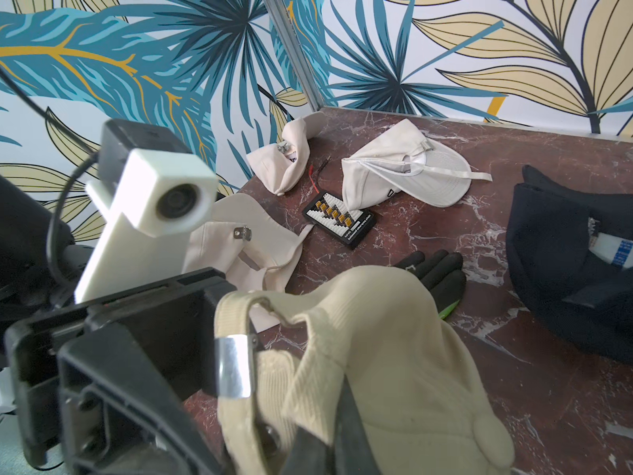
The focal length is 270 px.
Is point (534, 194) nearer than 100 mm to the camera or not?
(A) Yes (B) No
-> B
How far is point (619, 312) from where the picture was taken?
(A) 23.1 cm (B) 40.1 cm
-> A
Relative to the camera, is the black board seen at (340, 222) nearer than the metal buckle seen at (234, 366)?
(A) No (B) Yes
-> A
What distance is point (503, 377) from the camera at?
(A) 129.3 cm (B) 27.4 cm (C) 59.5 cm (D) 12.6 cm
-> B
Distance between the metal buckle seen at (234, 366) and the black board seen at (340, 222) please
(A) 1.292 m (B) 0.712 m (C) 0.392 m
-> C
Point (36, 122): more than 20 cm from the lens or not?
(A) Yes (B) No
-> A
